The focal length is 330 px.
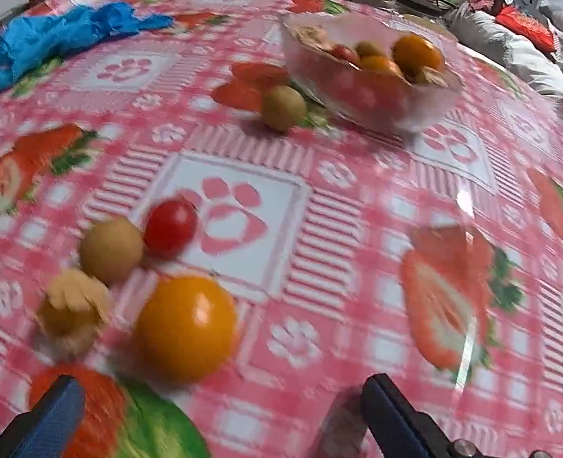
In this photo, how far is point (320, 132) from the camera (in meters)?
0.20

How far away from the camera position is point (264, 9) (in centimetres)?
34.2

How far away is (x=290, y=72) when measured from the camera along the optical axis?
201mm

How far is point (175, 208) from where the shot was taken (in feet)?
0.41

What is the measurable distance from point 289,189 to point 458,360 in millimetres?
112

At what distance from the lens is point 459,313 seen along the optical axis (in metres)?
0.14

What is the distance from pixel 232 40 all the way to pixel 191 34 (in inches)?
1.75

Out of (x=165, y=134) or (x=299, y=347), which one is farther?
(x=165, y=134)

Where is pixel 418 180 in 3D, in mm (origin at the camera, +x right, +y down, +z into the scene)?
(81, -30, 183)

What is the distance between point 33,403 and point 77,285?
5.4 cm

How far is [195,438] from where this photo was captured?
93mm

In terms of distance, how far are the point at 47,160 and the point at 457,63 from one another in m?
0.43

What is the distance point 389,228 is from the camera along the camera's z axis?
0.517 feet

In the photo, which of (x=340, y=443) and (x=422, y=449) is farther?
(x=340, y=443)

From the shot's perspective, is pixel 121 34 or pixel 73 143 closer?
pixel 73 143

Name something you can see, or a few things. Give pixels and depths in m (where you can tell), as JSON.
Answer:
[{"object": "glass bowl", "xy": [370, 77]}, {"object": "cherry tomato", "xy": [170, 228], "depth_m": 0.122}, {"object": "orange", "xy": [188, 328], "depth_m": 0.089}, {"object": "brown fruit", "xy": [111, 249], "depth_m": 0.109}, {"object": "green-brown fruit", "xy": [283, 107], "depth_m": 0.176}, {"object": "husked fruit", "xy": [71, 314], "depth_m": 0.091}]

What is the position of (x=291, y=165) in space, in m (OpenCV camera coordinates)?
(0.006, -0.034, 0.174)

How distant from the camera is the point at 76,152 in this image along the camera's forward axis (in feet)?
0.55
